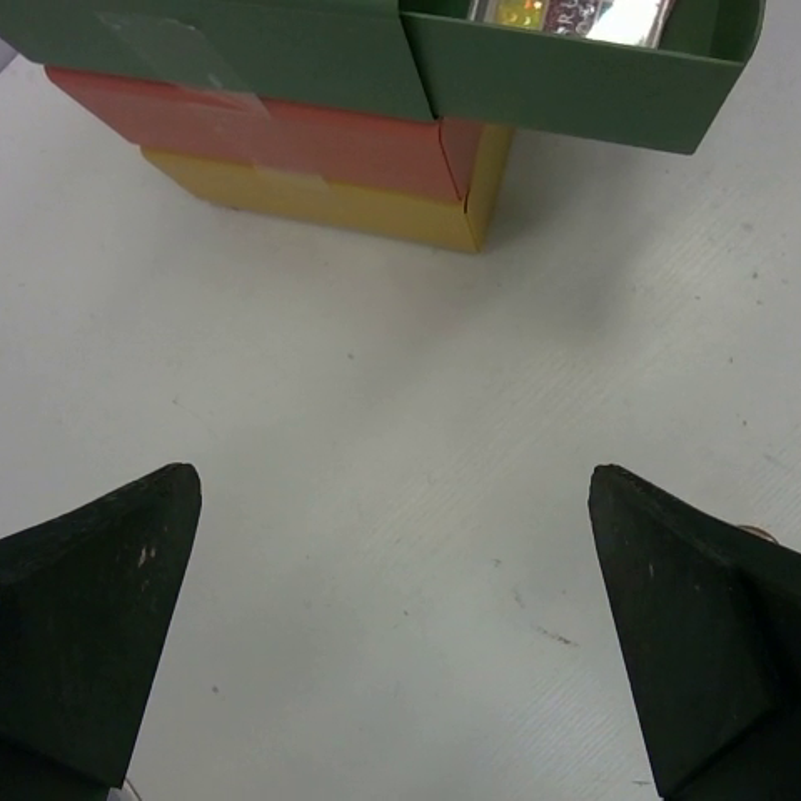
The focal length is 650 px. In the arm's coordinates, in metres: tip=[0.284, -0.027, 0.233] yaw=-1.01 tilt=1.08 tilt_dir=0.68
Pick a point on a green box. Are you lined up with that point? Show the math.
Green box: pixel (409, 59)
Going straight down, the gripper lands at: (497, 508)
Offset right in the picture ~ -0.006 m
Offset up in the picture ~ 0.142 m
Picture right, in the arm's axes = (cos(yaw), sin(yaw)) = (cos(-1.01), sin(-1.01)) = (0.532, -0.847)
Picture up, in the arm's axes = (-sin(yaw), cos(yaw)) = (0.847, 0.532)
Move = offset right * picture right + offset up * picture up = -0.006 * (0.532, -0.847) + 0.142 * (0.847, 0.532) = (0.117, 0.081) m
New position = tip + move = (0.284, -0.027) + (0.117, 0.081) = (0.401, 0.054) m
Distance to move = sqrt(0.117**2 + 0.081**2) = 0.142 m
Lined up (within 0.02 m)? 0.142 >= 0.02, so no
